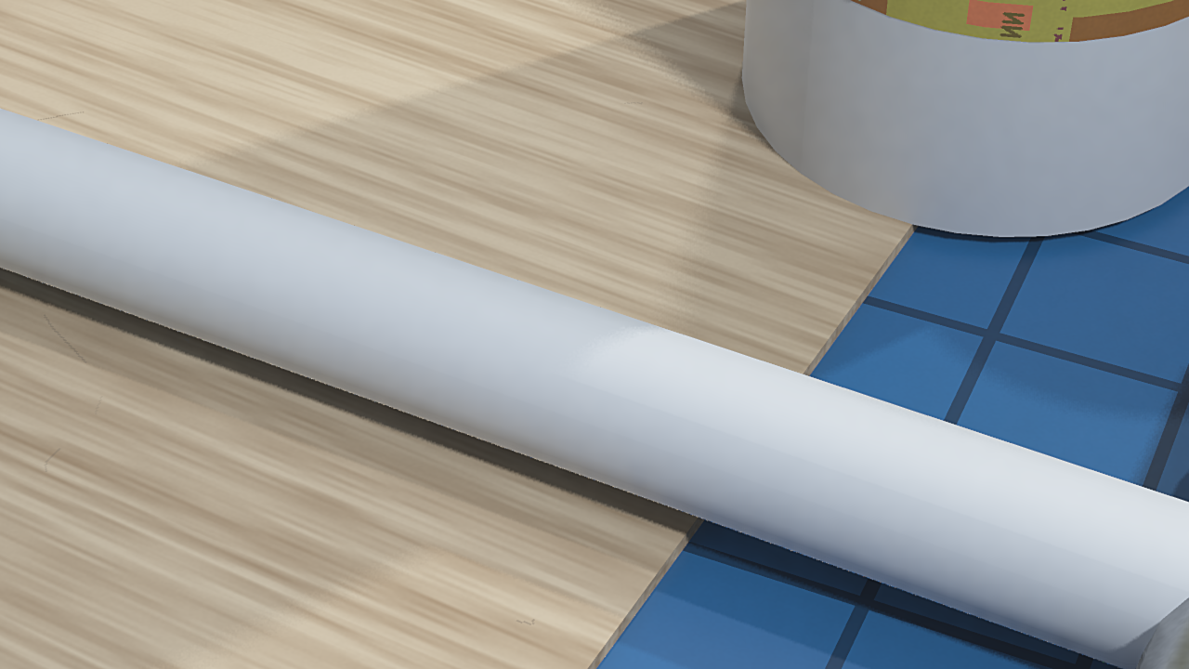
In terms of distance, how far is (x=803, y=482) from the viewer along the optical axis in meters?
0.34

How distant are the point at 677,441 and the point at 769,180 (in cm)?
9.1

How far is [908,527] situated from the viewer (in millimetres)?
339

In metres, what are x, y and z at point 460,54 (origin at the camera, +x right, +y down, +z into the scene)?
(-0.025, -0.052, 0.456)

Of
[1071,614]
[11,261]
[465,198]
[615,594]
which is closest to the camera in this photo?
[1071,614]

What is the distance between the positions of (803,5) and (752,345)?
0.06 m

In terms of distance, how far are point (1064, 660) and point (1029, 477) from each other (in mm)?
30

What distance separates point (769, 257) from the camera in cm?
41.2

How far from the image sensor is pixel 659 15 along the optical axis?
466 millimetres

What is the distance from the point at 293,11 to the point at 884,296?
0.433 ft

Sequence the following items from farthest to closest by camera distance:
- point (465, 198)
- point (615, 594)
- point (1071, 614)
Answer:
1. point (465, 198)
2. point (615, 594)
3. point (1071, 614)

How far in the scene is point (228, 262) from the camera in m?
0.38

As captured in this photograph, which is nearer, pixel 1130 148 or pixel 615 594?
pixel 615 594

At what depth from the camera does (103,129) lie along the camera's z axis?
1.435 ft

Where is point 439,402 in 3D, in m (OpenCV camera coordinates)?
(-0.023, 0.010, 0.365)

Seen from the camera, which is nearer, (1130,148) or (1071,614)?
(1071,614)

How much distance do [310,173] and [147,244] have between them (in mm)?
54

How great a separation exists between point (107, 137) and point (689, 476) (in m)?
0.14

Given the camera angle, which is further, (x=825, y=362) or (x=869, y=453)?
(x=825, y=362)

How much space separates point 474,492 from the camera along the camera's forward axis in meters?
0.37

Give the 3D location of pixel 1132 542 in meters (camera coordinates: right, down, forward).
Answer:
(0.072, 0.028, 0.330)

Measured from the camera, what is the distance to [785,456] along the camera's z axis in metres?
0.34

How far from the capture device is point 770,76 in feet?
1.41
